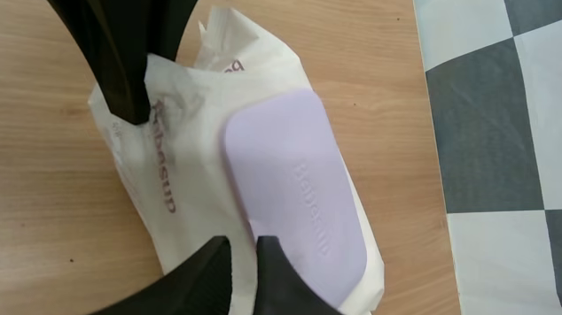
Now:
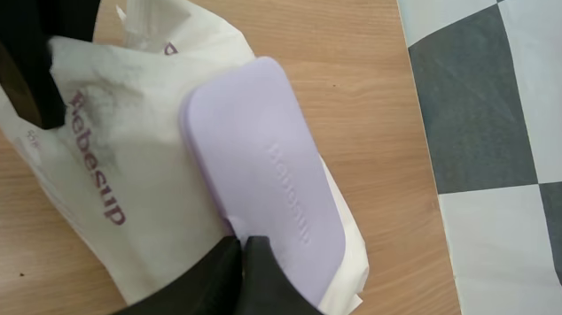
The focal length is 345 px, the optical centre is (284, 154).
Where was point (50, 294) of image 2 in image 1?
[93, 280]
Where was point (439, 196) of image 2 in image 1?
[447, 215]
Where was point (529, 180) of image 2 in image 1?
[536, 205]
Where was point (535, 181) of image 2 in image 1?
[542, 207]
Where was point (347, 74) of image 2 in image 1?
[367, 94]
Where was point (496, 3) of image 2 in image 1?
[512, 37]
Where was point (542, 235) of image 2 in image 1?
[545, 259]
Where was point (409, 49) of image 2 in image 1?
[426, 73]
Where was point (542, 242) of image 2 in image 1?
[545, 266]
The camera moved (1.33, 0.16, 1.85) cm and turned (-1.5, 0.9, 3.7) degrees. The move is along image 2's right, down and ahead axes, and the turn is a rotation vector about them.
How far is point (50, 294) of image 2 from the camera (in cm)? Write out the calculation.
Match in image 1: (93, 280)
Lens distortion: small
Without the rotation = (93, 280) rotated by (1.5, -0.9, -3.7) degrees = (96, 283)
Shift in x = 96 - 50 = 46 px
Pixels from centre = 96 - 284 = -188 px
Depth = (focal length * move right - pixels from centre * move ahead) / shift = (345 * 1.33 - (-188) * 1.85) / 46 = (458.85 - (-347.8)) / 46 = 806.65 / 46 = 17.5 cm
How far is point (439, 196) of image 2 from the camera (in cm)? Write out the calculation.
Match in image 1: (447, 215)
Lens distortion: small
Without the rotation = (447, 215) rotated by (1.5, -0.9, -3.7) degrees = (443, 195)
Shift in x = 443 - 439 = 4 px, too small to triangulate
Depth by eye: about 33.3 cm
